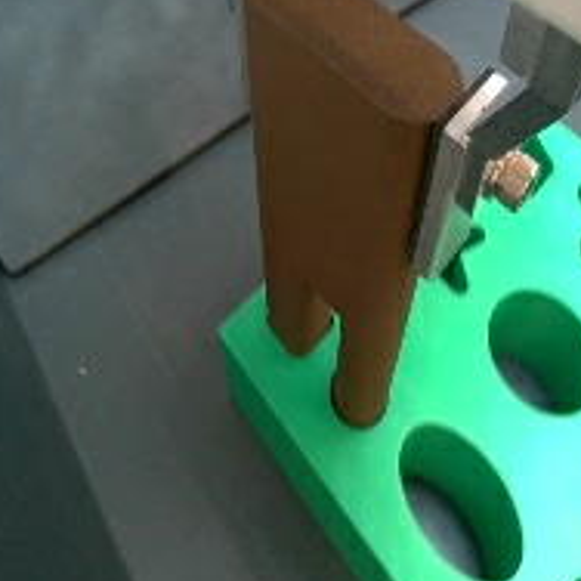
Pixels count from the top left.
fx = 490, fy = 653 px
So how far away from us is the spot at column 276, row 137 in this picture? (in millimeters) -> Around 155 mm.
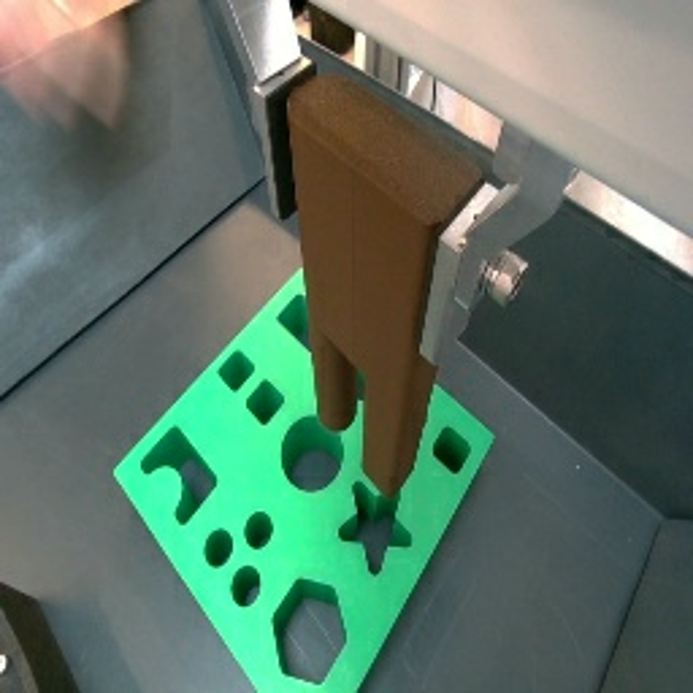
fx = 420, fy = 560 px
So how far away from us is the spot at column 60, row 142 in this picture? (in millimeters) -> Around 457 mm.
